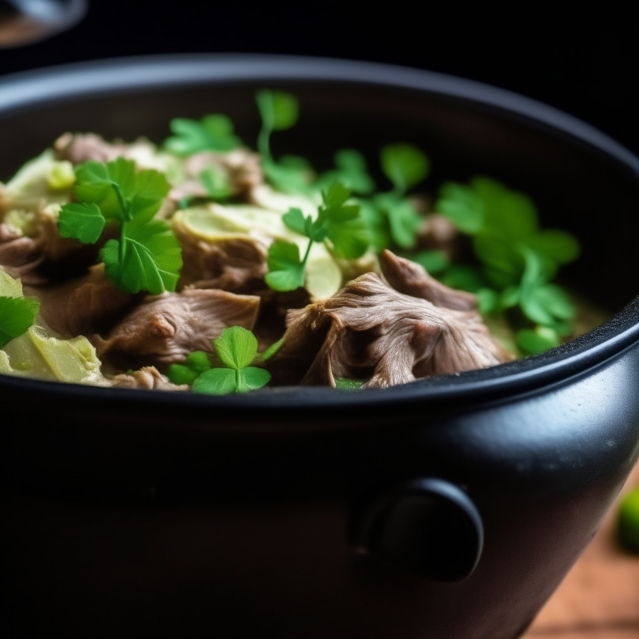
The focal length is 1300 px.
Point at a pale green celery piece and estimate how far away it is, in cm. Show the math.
Location: (264, 232)
Edges: (185, 209), (342, 275)
Size in the image = √((342 - 185)² + (275 - 209)²) = 170 px
Real size ≈ 5.2 cm
Depth = focal length · real size / size in the image = 1300 · 5.2 / 170 = 39.8 cm
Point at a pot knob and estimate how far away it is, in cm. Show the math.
Location: (422, 530)
Edges: (352, 518), (482, 538)
Size in the image = √((482 - 352)² + (538 - 518)²) = 132 px
Real size ≈ 3.1 cm
Depth = focal length · real size / size in the image = 1300 · 3.1 / 132 = 30.5 cm
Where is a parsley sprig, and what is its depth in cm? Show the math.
Location: (512, 258)
Edges: (469, 185), (558, 342)
Size in the image = √((558 - 469)² + (342 - 185)²) = 180 px
Real size ≈ 6.4 cm
Depth = focal length · real size / size in the image = 1300 · 6.4 / 180 = 46.2 cm
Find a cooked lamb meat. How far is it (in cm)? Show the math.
Location: (380, 338)
Edges: (282, 344), (512, 355)
Size in the image = √((512 - 282)² + (355 - 344)²) = 230 px
Real size ≈ 6.4 cm
Depth = focal length · real size / size in the image = 1300 · 6.4 / 230 = 36.2 cm
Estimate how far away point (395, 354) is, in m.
0.353
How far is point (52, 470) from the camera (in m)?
0.307
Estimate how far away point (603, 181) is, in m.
0.473
